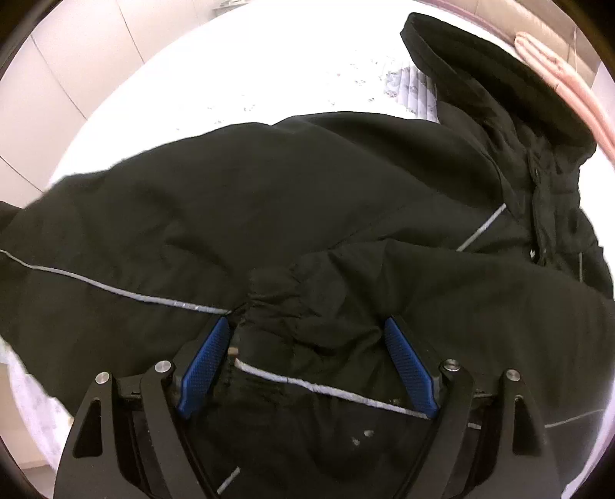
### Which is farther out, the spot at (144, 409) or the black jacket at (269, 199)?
black jacket at (269, 199)

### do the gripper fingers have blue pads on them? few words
Yes, both fingers do.

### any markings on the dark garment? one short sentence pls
It has thin, light grey lines running across it.

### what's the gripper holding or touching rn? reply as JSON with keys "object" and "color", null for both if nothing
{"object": "jacket", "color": "black"}

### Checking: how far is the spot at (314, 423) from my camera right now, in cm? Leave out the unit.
8

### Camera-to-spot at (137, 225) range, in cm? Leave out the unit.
11

